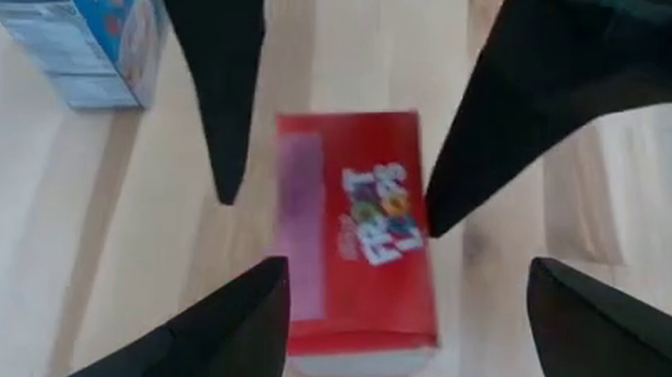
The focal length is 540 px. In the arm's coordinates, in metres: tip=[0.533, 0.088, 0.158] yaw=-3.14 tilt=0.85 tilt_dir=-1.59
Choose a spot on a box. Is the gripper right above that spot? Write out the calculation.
Box: at (352, 242)
Going straight down, the gripper lands at: (400, 327)
Error right in the picture ≈ -0.013 m
Error up in the picture ≈ 0.022 m
Picture right, in the arm's axes = (cos(yaw), sin(yaw)) = (cos(-3.14), sin(-3.14)) = (-1.000, -0.002)
Picture up, in the arm's axes = (-sin(yaw), cos(yaw)) = (0.002, -1.000)
Move = error right × picture right + error up × picture up = -0.013 × (-1.000, -0.002) + 0.022 × (0.002, -1.000) = (0.013, -0.022) m
New position = tip + move = (0.533, 0.088) + (0.013, -0.022) = (0.546, 0.066) m
Distance to move = √(0.013² + (-0.022)²) = 0.026 m
Lined up (within 0.02 m)? 0.026 ≥ 0.02, so no
